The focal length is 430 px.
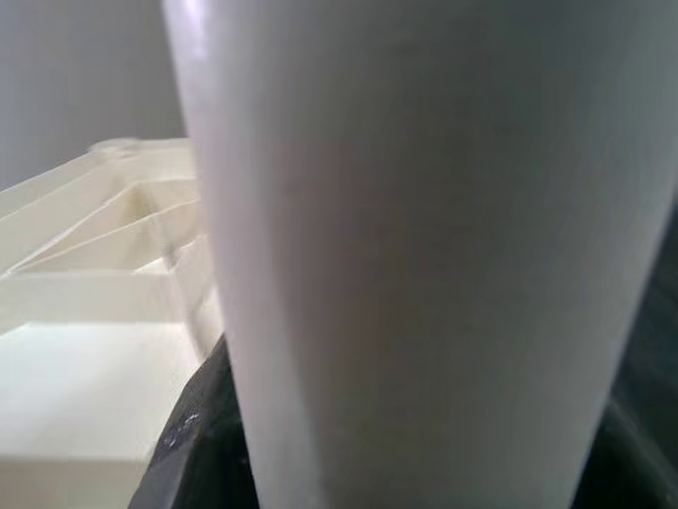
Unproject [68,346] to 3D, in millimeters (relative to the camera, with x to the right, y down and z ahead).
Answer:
(-142, 52, 224)

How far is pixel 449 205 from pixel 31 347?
0.26m

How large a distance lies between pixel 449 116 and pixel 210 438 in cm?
5.2

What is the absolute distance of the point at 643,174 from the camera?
0.150 ft

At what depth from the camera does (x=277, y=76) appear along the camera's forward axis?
0.144 feet

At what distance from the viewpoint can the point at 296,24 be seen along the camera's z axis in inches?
1.61

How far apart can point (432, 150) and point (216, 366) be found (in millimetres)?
48

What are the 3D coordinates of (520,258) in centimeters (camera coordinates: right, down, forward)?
(2.0, 0.1, 4.7)

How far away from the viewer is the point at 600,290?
51 millimetres

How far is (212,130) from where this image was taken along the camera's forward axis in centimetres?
5.2

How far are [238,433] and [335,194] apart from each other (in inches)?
1.57

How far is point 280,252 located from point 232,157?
0.50 inches

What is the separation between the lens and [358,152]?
1.73 inches

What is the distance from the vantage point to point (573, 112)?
4.2 cm

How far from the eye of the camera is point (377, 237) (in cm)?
4.7

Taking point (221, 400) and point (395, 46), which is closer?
point (395, 46)

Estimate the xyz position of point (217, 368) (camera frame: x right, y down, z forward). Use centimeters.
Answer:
(-1.9, 1.9, 6.8)

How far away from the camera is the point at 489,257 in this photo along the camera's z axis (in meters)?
0.05
